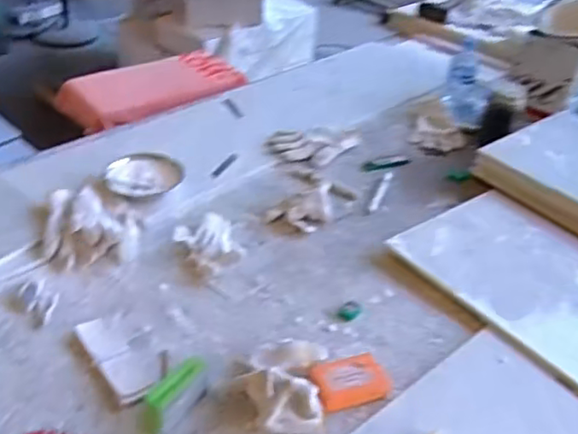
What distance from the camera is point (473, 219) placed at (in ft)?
4.075

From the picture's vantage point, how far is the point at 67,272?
1005 mm

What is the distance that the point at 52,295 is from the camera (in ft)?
3.113

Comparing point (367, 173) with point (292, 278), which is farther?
point (367, 173)

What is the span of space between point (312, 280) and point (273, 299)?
0.280ft

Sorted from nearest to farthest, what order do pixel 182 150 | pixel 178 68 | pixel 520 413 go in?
pixel 520 413 < pixel 182 150 < pixel 178 68

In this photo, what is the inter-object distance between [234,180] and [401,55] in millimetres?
797

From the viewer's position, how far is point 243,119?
4.844ft

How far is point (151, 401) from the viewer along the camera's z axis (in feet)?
2.454

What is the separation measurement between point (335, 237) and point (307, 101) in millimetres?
543

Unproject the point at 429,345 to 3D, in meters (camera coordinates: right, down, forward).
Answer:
(0.207, 0.195, 0.974)

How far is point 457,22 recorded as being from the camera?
2.192 m

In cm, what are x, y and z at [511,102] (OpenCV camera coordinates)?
(50.2, -26.1, 153.5)

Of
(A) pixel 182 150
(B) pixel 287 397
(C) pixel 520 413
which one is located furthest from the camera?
(A) pixel 182 150

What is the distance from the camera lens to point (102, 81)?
199.3cm

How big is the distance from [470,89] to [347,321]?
90.6 cm

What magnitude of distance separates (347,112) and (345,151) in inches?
6.94

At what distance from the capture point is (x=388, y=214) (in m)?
1.257

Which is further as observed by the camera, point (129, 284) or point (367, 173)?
point (367, 173)

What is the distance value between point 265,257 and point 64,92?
1225mm

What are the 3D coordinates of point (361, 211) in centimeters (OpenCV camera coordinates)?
(13.7, -0.9, 125.6)

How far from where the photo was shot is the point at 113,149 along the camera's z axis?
1315 mm
